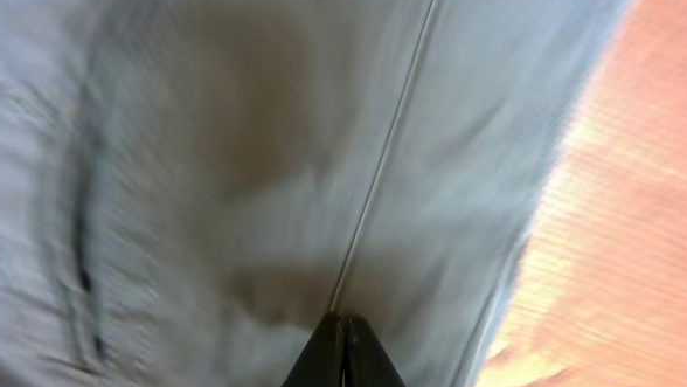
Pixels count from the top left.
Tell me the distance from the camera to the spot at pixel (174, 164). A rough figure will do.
6 inches
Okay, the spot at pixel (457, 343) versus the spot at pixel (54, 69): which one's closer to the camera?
The spot at pixel (54, 69)
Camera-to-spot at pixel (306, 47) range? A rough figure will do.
5 inches
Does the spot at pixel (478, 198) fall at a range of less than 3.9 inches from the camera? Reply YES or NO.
NO
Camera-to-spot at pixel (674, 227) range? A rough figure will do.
6 inches
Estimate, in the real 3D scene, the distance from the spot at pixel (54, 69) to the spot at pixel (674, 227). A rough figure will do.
10 inches
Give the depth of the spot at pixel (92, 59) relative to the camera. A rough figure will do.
5 inches
